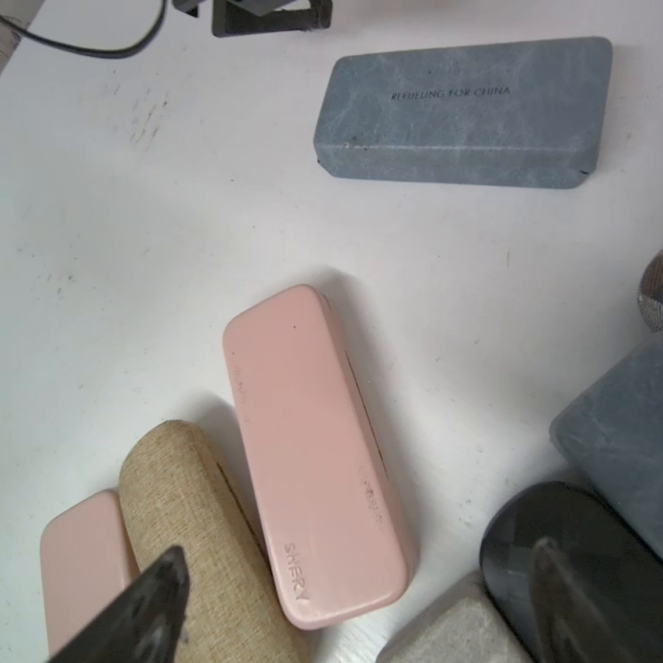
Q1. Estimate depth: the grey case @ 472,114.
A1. approx. 0.211 meters

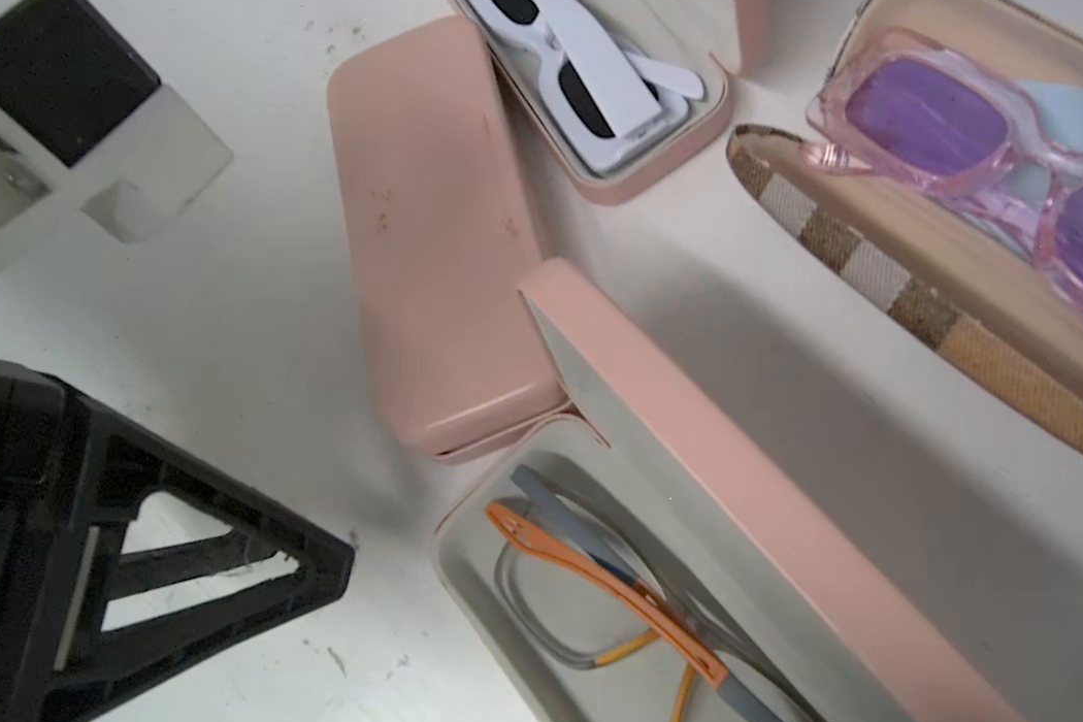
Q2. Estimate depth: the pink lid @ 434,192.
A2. approx. 0.254 meters

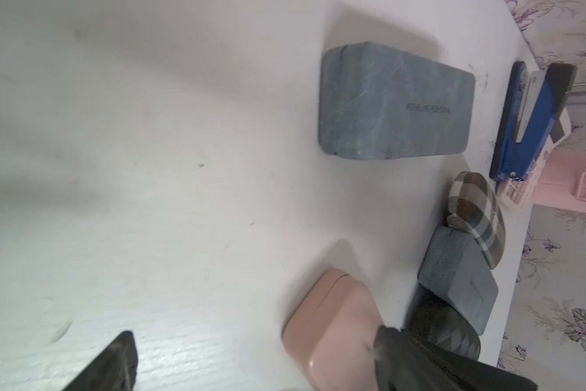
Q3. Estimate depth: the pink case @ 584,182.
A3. approx. 0.444 meters

